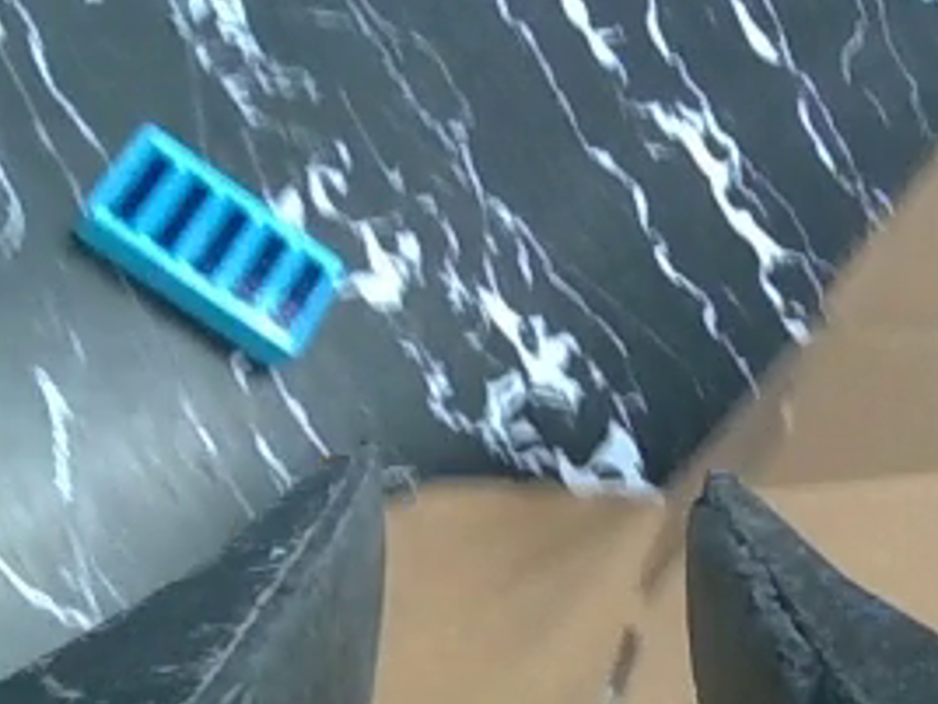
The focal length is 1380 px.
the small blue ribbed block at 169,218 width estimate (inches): 1.3
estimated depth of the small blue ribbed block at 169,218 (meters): 0.321
